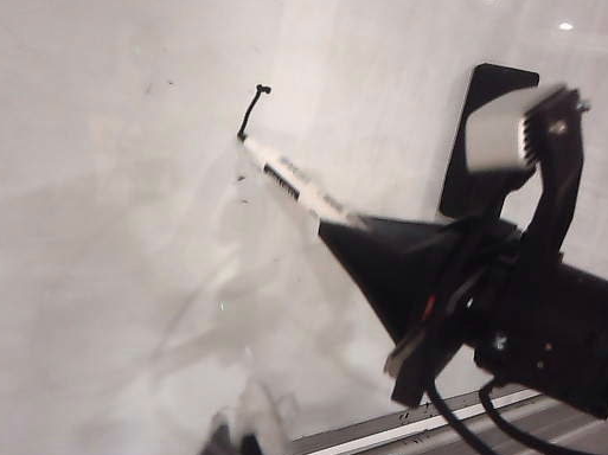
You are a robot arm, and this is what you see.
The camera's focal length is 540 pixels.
### From where this photo was taken, how far away is the whiteboard at column 50, row 238 in centimeters? Digits only.
28.6

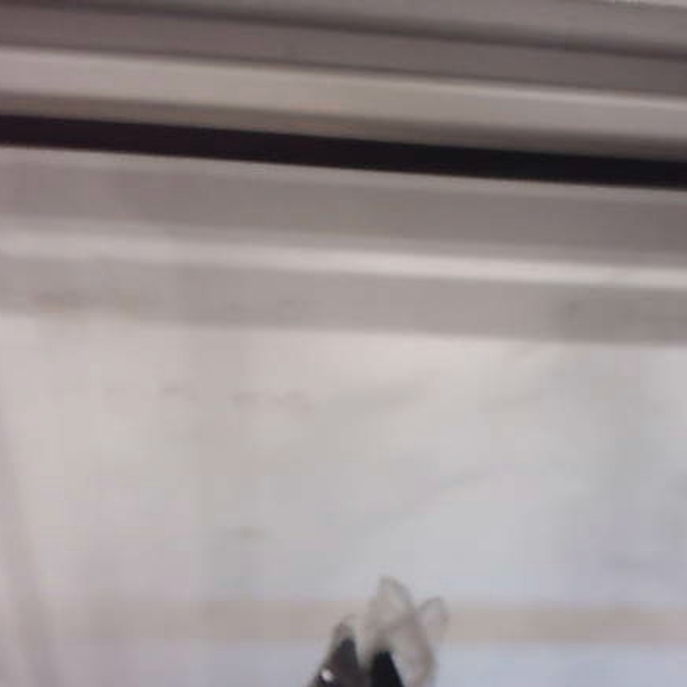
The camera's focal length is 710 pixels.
### From where this photo was taken, how far away is the tray at column 385, row 94 in centimeters? Digits only.
23.8

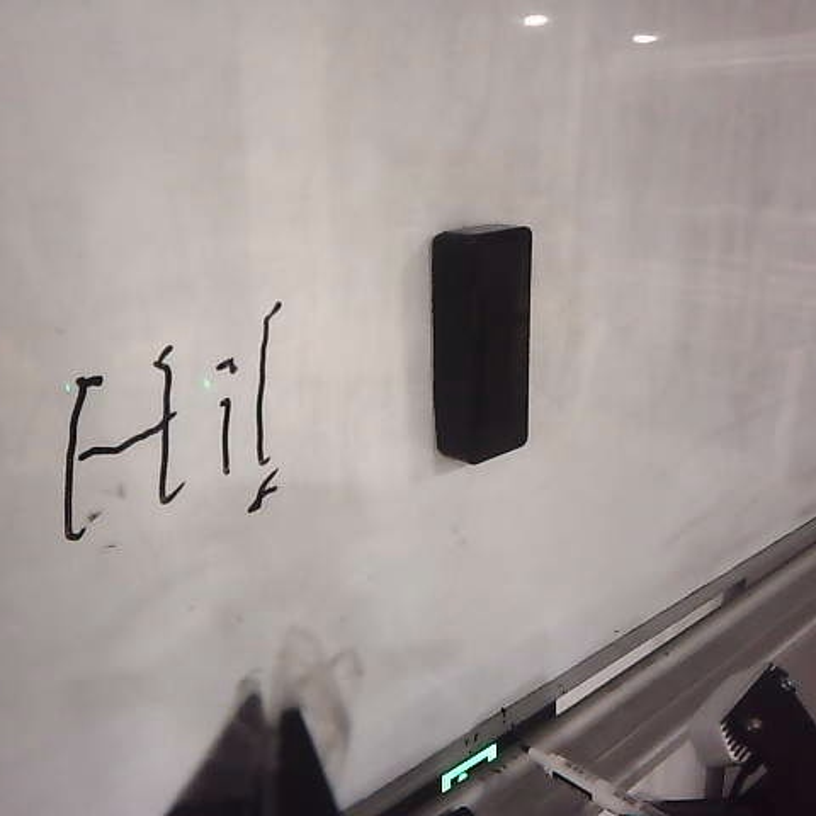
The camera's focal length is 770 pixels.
### From where this photo was taken, how far away is the black eraser at column 480, row 340 in centimeters? Digits only.
40.4

